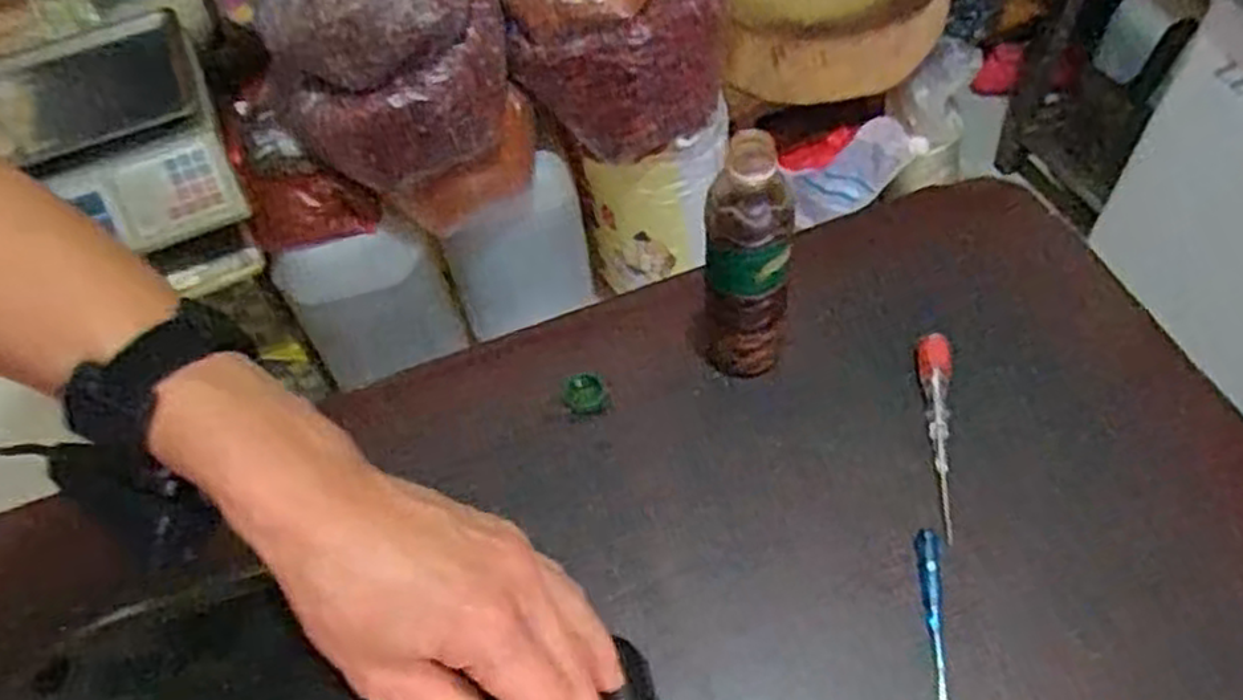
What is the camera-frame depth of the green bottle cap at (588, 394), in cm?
71.3
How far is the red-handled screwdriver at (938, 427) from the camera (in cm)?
67.3
